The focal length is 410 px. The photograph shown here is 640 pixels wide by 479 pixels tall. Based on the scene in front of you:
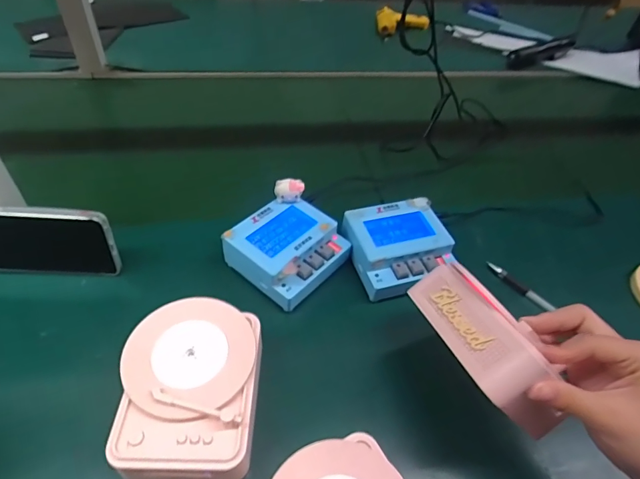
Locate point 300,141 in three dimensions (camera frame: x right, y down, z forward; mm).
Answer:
(-37, -187, 780)

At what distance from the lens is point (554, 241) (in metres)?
0.527

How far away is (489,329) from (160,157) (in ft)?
2.586

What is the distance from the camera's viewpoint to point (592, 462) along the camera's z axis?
334mm

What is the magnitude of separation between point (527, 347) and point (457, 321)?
2.12 inches

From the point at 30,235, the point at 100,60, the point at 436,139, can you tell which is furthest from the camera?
the point at 100,60

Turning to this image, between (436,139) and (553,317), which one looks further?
(436,139)

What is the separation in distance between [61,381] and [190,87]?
0.637 meters

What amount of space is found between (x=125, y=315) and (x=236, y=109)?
1.812 feet

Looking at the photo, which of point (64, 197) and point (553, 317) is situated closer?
point (553, 317)

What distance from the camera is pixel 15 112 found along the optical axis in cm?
76.7

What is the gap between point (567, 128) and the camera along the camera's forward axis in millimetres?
1118

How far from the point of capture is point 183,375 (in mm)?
321

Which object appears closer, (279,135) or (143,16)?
(279,135)

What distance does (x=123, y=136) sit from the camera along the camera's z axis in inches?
33.79

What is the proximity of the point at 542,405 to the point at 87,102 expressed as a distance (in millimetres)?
904

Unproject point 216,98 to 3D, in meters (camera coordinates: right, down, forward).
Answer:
(-0.217, -0.298, 0.865)

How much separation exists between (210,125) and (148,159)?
0.504ft

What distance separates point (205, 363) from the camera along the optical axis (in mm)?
330

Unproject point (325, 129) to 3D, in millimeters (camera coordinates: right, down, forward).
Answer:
(10, -200, 747)

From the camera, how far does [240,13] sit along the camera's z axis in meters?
1.200

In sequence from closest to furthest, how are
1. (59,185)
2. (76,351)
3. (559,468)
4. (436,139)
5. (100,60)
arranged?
(559,468)
(76,351)
(436,139)
(100,60)
(59,185)

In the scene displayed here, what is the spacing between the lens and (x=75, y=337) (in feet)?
1.415
